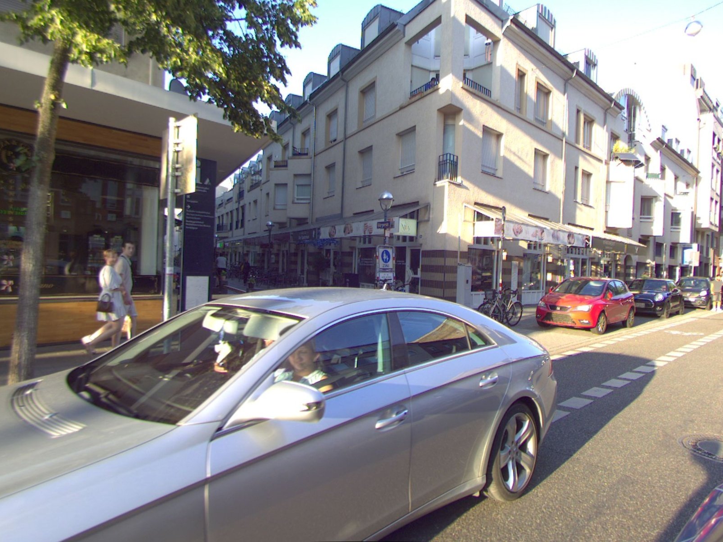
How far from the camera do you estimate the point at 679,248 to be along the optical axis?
118 feet

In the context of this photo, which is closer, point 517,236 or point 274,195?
point 517,236

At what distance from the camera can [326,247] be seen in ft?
80.1

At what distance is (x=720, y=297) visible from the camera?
20784 millimetres

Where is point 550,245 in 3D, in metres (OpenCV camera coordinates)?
(8.46, -1.10, 19.89)

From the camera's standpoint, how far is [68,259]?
734 inches

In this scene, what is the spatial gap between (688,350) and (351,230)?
1192 cm

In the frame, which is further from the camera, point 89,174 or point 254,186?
point 254,186

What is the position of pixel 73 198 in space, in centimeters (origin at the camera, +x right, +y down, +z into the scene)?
(-1009, -244, 1590)

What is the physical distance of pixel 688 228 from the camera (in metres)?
34.3

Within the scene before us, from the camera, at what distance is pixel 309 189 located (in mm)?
26656

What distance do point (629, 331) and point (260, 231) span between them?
28005mm

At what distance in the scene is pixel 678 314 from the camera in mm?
17147

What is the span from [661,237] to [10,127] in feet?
120

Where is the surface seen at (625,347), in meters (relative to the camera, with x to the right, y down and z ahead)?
(5.50, 1.53, 9.26)

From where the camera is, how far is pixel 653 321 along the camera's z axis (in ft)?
47.1

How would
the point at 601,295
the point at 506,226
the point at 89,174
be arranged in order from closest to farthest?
the point at 89,174 → the point at 601,295 → the point at 506,226

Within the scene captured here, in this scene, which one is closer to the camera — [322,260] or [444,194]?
[444,194]

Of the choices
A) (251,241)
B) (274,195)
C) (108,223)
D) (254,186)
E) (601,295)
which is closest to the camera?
(601,295)

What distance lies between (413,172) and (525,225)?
172 inches

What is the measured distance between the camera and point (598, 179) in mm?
23252

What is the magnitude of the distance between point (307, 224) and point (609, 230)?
1661cm

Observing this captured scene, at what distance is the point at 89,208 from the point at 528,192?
54.8 ft
